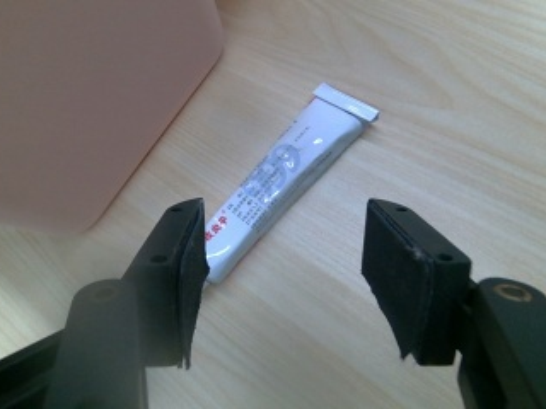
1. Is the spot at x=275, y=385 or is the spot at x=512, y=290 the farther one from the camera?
the spot at x=275, y=385
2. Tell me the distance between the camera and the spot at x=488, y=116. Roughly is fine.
185 mm
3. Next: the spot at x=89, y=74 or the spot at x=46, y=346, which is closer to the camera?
the spot at x=46, y=346
